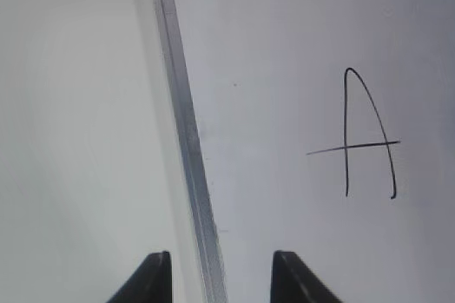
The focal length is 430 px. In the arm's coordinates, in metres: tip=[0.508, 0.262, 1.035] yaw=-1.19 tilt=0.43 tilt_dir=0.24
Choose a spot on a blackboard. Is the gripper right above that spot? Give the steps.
Blackboard: pixel (197, 177)
Going straight down, the gripper lands at: (200, 221)
Offset right in the picture ~ -0.003 m
Offset up in the picture ~ 0.039 m
Picture right, in the arm's axes = (cos(yaw), sin(yaw)) = (cos(-1.19), sin(-1.19)) = (0.372, -0.928)
Picture up, in the arm's axes = (-sin(yaw), cos(yaw)) = (0.928, 0.372)
Move = offset right * picture right + offset up * picture up = -0.003 * (0.372, -0.928) + 0.039 * (0.928, 0.372) = (0.035, 0.017) m
Target = tip + move = (0.508, 0.262) + (0.035, 0.017) = (0.543, 0.279) m
Distance to move = sqrt(0.035**2 + 0.017**2) = 0.039 m
Lined up (within 0.02 m)? 0.039 >= 0.02, so no
